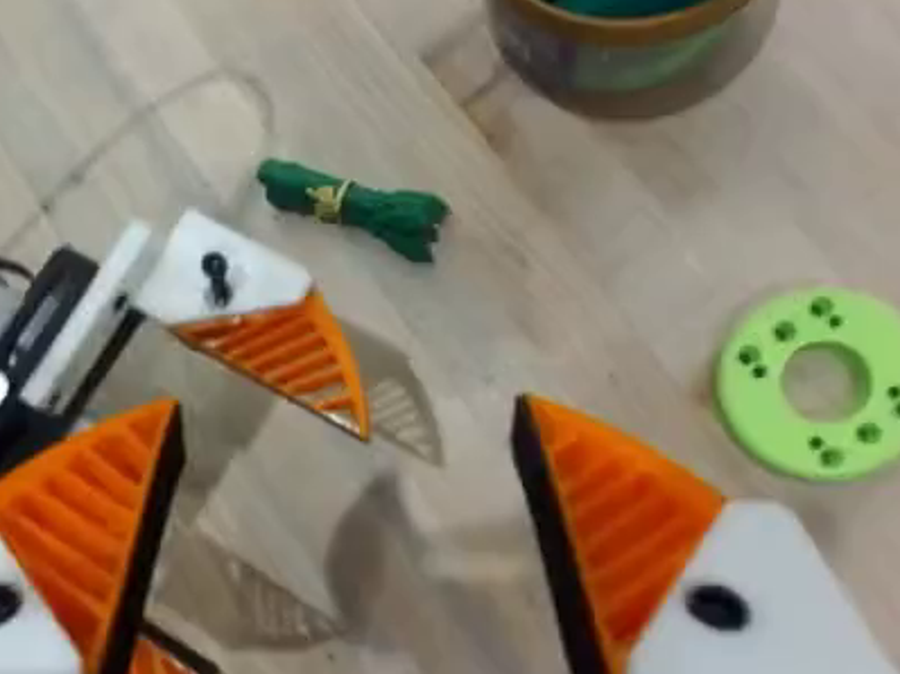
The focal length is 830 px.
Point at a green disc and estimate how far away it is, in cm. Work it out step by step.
Pixel: (837, 320)
Endpoints: (825, 288), (825, 478)
Size in pixels = 478 - 288 = 190 px
Actual size ≈ 8.7 cm
Distance = focal length × actual size / size in pixels = 830 × 8.7 / 190 = 38.0 cm
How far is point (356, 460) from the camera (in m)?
0.44
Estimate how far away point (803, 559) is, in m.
0.11
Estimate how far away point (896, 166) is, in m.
0.40
